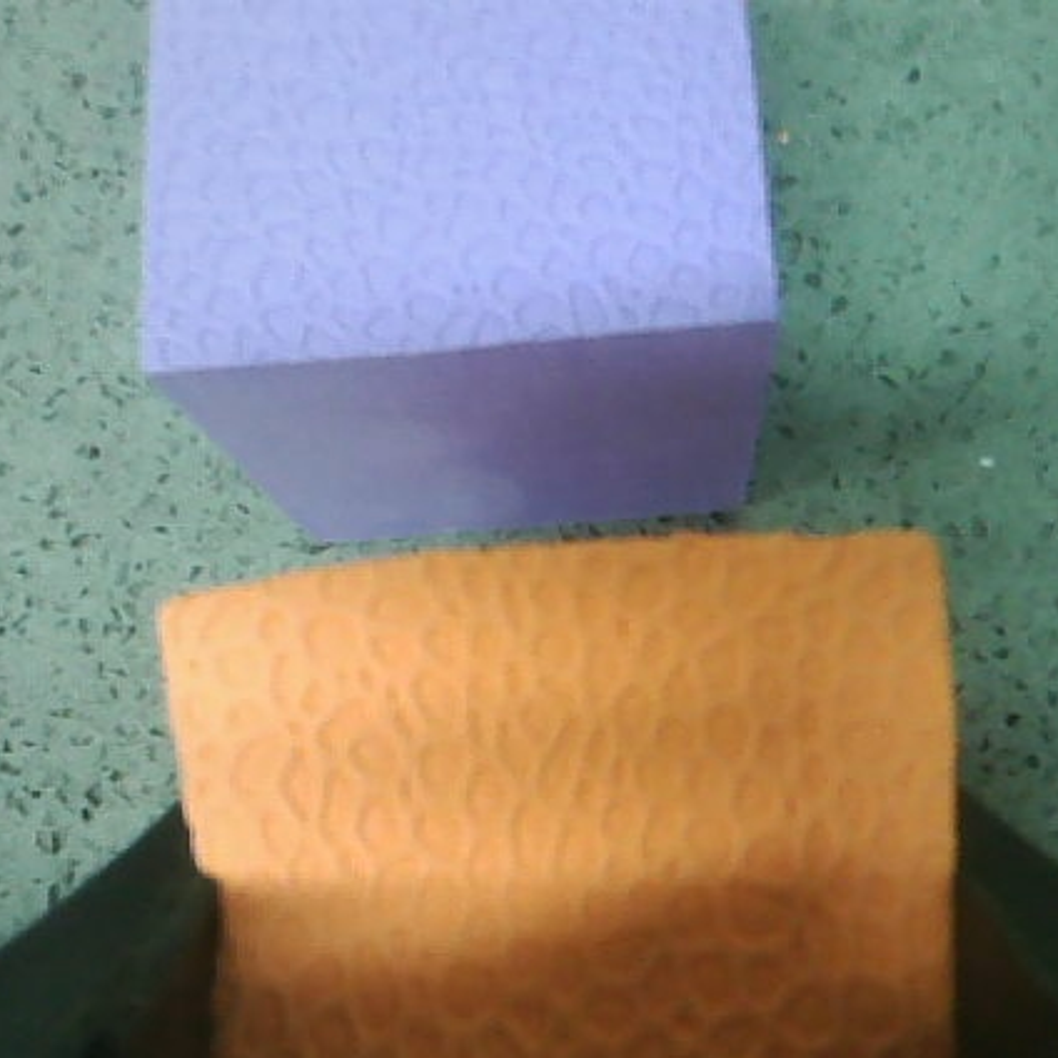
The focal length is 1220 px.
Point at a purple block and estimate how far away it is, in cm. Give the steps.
Position in the image: (460, 273)
Edges: (145, 269), (772, 269)
Span in the image = 772 - 145 = 627 px
Actual span ≈ 6.0 cm
Distance from the camera = focal length × actual span / span in the image = 1220 × 6.0 / 627 = 11.7 cm
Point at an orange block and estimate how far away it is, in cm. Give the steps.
Position in the image: (577, 829)
Edges: (200, 865), (954, 865)
Span in the image = 954 - 200 = 754 px
Actual span ≈ 5.5 cm
Distance from the camera = focal length × actual span / span in the image = 1220 × 5.5 / 754 = 8.9 cm
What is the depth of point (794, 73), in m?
0.184
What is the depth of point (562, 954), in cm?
8.8
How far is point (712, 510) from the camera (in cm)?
16.5
